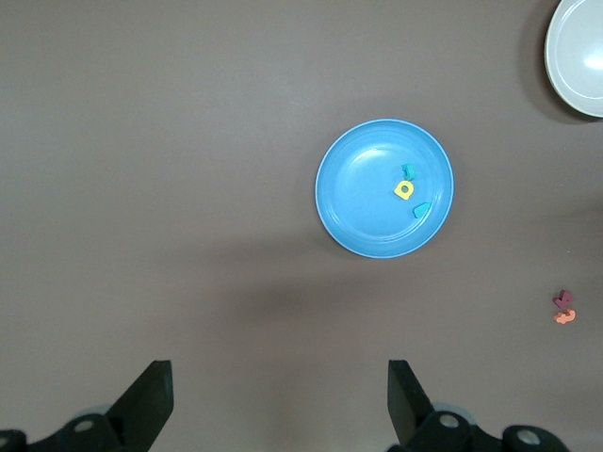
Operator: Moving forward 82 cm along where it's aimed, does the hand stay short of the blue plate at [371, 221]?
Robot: No
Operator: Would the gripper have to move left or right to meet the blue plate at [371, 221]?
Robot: right
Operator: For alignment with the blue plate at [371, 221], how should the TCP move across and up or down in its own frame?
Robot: 10.9 cm right and 4.1 cm up
